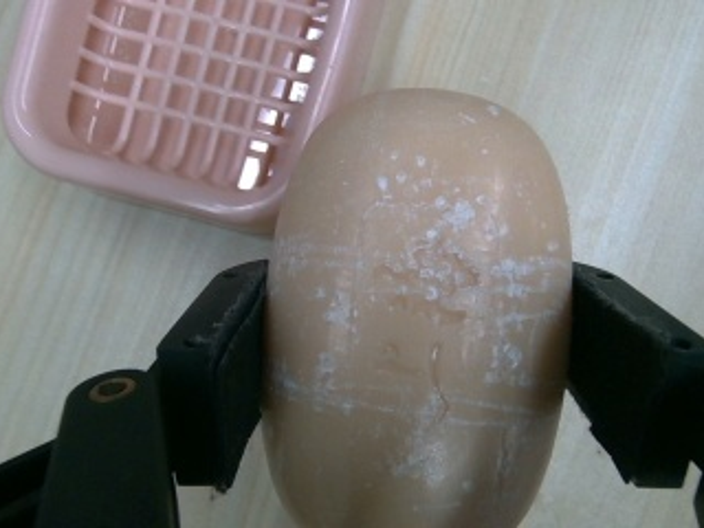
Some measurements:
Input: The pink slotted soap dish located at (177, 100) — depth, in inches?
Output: Roughly 6 inches.
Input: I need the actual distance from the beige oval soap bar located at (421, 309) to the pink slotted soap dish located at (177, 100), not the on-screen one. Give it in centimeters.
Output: I'd say 11 centimeters.
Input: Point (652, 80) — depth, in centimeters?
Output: The camera is 15 centimeters from point (652, 80).
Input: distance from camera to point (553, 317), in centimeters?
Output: It's 8 centimeters away.
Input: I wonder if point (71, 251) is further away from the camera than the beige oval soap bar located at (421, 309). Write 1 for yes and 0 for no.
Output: 1
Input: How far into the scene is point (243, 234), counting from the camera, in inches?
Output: It's roughly 6 inches from the lens.
